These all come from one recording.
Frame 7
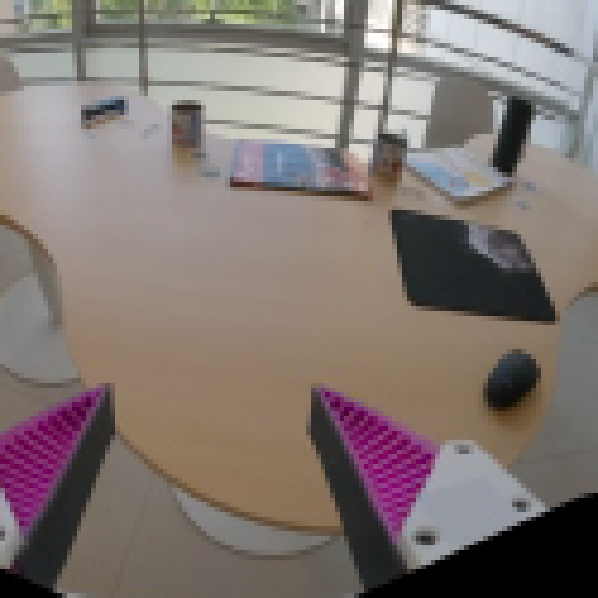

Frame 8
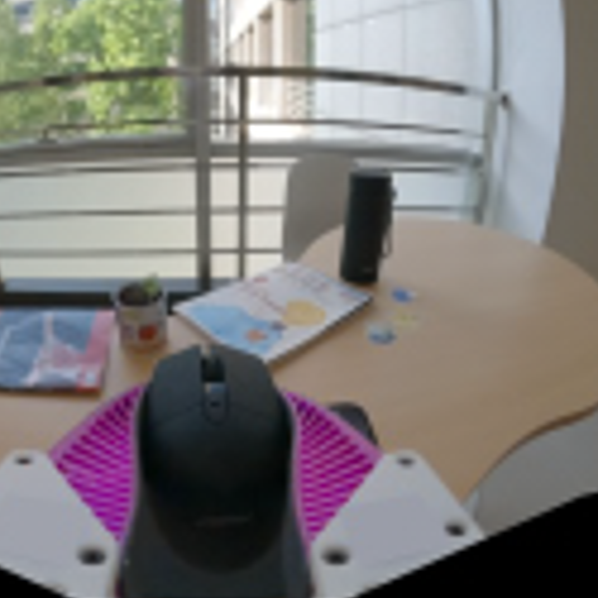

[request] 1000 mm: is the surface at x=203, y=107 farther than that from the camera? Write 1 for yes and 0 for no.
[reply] 1
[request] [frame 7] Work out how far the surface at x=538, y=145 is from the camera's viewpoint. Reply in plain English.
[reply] The estimated depth of the surface at x=538, y=145 from the camera is 1268 mm.
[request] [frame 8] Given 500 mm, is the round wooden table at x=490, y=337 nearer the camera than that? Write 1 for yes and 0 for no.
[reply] 0
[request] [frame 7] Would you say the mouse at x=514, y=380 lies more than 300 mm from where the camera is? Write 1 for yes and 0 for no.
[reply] 1
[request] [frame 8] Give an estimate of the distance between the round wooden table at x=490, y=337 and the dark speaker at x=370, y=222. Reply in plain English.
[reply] A string stretched from the round wooden table at x=490, y=337 to the dark speaker at x=370, y=222 would measure 300 mm.
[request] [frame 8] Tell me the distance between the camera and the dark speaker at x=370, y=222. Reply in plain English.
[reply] From the lens, the dark speaker at x=370, y=222 is about 745 mm away.
